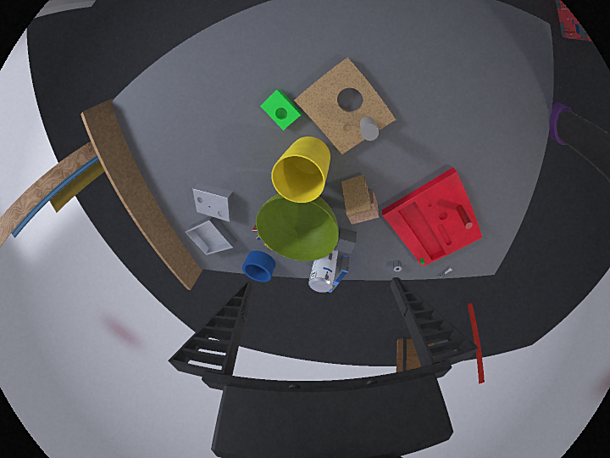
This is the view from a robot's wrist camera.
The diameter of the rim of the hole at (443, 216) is 0.021 meters.
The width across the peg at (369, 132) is 0.027 meters.
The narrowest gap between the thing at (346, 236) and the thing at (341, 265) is 0.051 meters.
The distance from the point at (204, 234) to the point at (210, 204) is 0.169 meters.
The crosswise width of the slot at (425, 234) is 0.042 meters.
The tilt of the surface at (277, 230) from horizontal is 63 degrees.
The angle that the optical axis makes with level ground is 47 degrees.
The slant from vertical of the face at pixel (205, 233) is 90 degrees.
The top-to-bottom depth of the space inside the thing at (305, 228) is 0.072 meters.
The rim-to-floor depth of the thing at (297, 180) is 0.099 meters.
